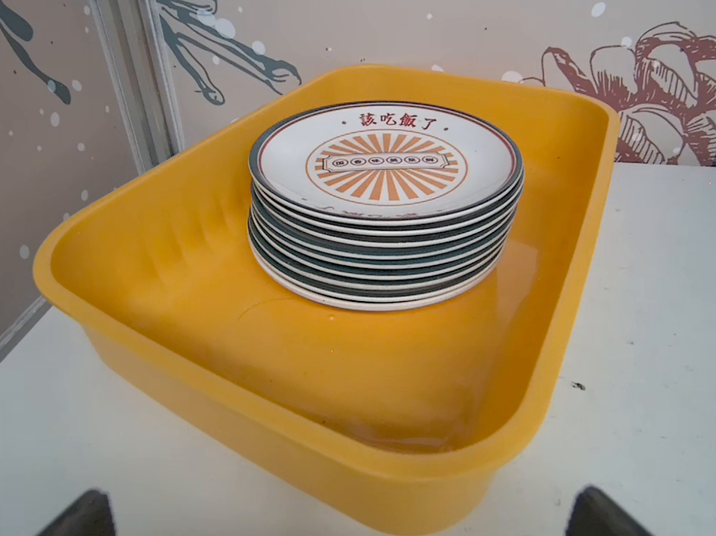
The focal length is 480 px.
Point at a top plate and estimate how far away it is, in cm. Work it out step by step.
Location: (356, 160)
Edge pixels: (249, 161), (522, 161)
Span in the image = 522 - 249 = 273 px
Real span: about 17.6 cm
Depth = focal length * real span / span in the image = 480 * 17.6 / 273 = 30.9 cm
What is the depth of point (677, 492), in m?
0.203
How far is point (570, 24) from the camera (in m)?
0.411
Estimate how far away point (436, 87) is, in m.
0.430
